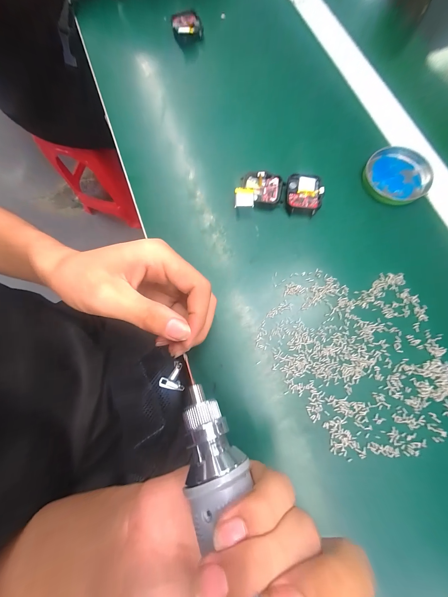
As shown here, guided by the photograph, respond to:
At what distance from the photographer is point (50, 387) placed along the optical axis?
260 mm

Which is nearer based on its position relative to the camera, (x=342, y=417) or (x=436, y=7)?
(x=342, y=417)

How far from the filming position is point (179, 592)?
98 millimetres

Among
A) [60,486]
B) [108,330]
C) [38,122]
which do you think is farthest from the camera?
[38,122]

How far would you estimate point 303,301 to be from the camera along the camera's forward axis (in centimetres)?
21.8

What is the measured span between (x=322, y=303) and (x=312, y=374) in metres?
0.07

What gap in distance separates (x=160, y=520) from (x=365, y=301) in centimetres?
22.8

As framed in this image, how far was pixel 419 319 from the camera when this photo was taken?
0.21m

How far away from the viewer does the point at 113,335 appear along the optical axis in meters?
0.33

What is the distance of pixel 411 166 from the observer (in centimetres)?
24.5

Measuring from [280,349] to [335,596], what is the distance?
0.470 ft

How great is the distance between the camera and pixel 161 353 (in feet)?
1.08

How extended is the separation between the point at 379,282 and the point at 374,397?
0.11m

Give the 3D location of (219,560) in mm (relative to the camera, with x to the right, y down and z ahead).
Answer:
(-2, 100, 85)

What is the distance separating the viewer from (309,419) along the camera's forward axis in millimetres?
195

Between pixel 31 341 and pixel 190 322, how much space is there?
0.771 feet

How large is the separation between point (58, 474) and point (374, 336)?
353mm

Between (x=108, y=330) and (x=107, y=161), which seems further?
(x=107, y=161)

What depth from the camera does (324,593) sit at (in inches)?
3.02

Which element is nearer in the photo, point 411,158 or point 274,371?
point 274,371

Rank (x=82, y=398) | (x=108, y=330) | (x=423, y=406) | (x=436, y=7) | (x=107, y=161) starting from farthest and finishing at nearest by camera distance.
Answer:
(x=436, y=7) > (x=107, y=161) > (x=108, y=330) > (x=82, y=398) > (x=423, y=406)

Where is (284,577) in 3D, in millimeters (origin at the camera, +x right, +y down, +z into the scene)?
(22, 101, 80)

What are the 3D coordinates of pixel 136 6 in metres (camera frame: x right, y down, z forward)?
(-0.125, -0.418, 0.317)
